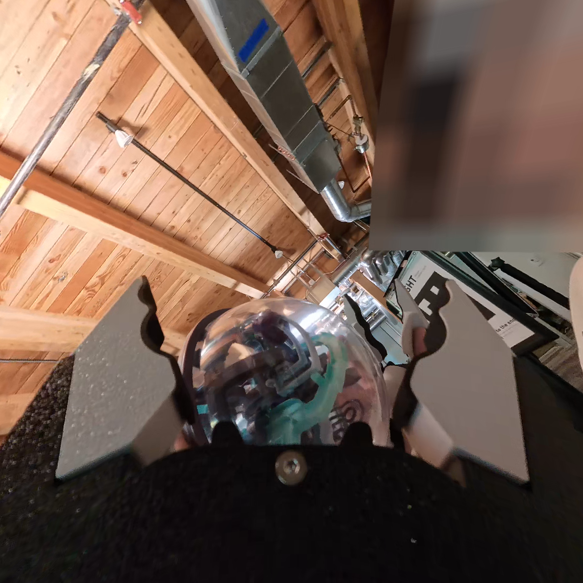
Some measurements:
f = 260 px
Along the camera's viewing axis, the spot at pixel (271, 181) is 253.9cm out.
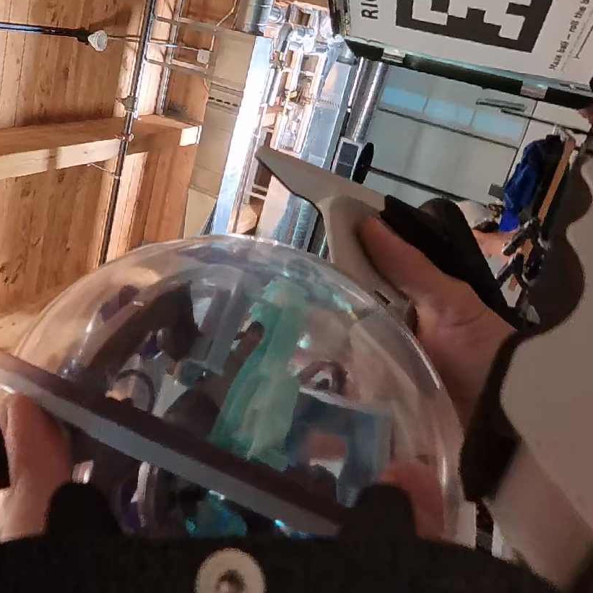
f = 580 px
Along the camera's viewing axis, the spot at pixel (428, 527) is 16.2cm out.
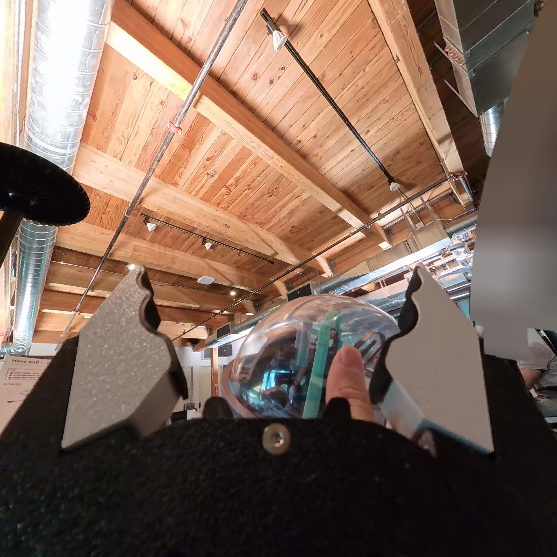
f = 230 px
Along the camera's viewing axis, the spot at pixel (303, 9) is 168.4cm out.
